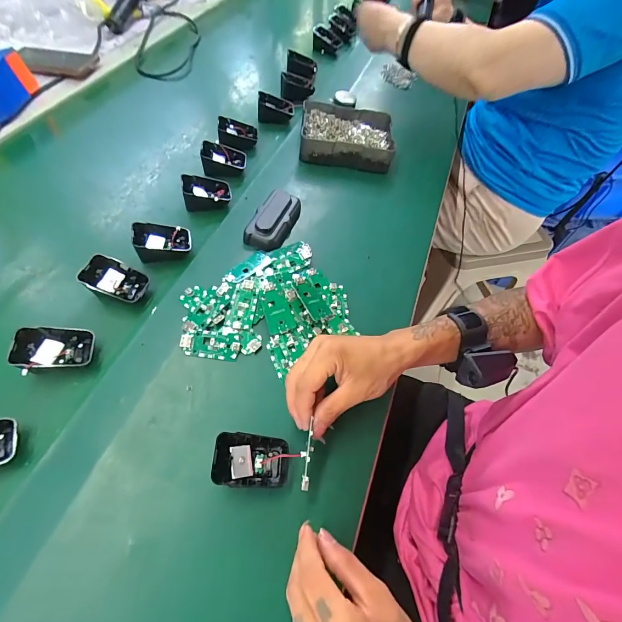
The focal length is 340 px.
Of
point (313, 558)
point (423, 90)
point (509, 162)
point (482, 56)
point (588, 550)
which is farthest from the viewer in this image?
point (423, 90)

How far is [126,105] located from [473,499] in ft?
2.87

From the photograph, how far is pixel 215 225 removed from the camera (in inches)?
19.73

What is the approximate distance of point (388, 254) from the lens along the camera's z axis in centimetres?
74.0

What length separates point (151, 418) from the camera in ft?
1.13

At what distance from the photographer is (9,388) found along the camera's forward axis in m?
0.37

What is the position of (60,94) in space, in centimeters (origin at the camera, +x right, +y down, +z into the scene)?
(-46.7, -40.4, 64.0)

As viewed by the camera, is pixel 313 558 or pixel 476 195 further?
pixel 476 195

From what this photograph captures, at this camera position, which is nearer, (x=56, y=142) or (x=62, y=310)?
(x=62, y=310)

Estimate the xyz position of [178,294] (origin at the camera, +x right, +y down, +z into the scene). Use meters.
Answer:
(-0.164, -0.020, 0.424)

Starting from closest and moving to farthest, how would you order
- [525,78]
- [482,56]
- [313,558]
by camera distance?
[313,558] < [482,56] < [525,78]

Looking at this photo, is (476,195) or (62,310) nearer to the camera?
(62,310)

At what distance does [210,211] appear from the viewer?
1.696ft

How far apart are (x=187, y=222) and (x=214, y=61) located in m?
0.51

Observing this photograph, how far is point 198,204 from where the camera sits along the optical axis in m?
0.50

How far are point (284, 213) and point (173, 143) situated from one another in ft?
0.87

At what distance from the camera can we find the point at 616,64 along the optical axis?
1.805 feet

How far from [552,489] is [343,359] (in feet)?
0.59

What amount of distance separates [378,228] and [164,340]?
451 mm

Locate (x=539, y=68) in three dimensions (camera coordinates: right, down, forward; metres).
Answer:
(0.417, -0.442, 0.627)

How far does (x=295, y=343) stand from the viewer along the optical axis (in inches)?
15.92

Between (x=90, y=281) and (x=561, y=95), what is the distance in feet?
2.56

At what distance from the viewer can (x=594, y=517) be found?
209 millimetres
